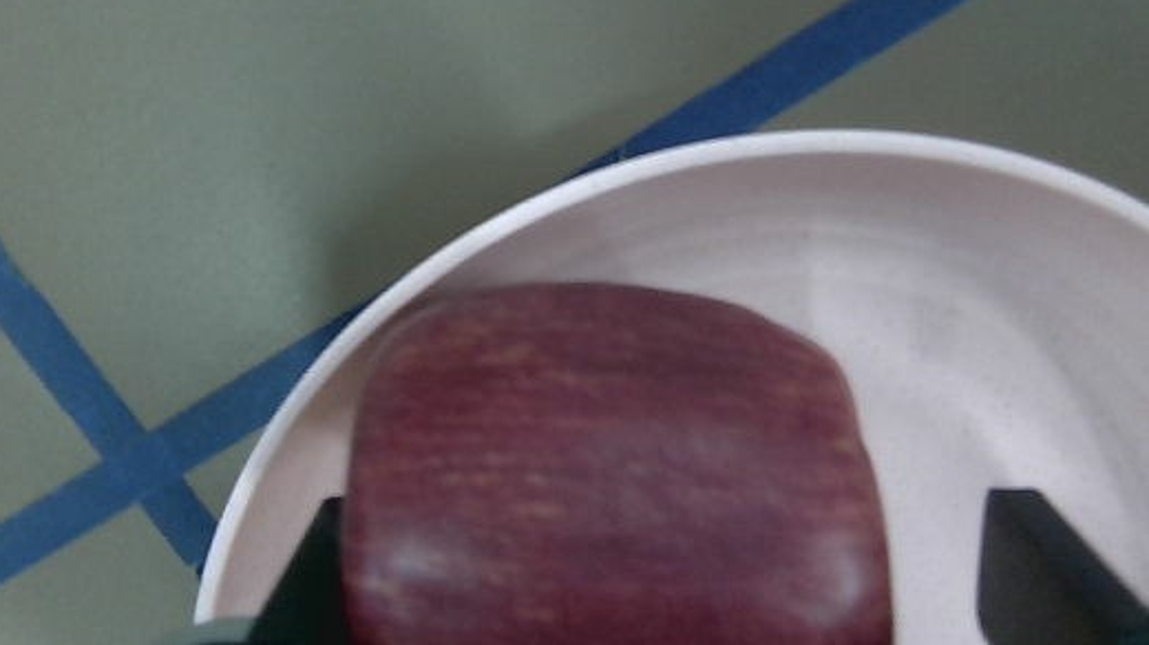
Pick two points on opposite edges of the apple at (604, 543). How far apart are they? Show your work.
Real span: about 6.0 cm
Opposite edges: (343, 543), (884, 543)
Apparent span = 884 - 343 = 541 px
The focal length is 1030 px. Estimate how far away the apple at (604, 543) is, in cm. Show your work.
Distance = focal length * real span / apparent span = 1030 * 6.0 / 541 = 11.4 cm
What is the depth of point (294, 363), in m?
0.178
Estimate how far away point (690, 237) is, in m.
0.159
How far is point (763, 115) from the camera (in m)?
0.169
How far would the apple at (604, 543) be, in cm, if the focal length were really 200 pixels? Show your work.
Distance = focal length * real span / apparent span = 200 * 6.0 / 541 = 2.2 cm
